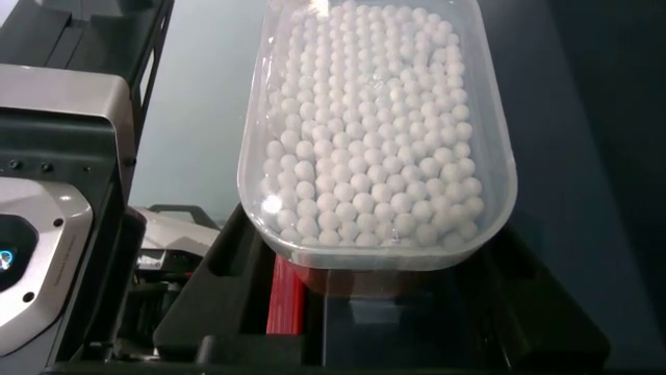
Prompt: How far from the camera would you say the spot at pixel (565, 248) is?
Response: 15.1cm

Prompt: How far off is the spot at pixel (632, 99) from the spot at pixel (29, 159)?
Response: 46.2cm

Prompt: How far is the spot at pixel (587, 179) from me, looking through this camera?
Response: 16.5cm

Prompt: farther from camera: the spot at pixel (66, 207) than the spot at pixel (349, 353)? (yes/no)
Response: yes

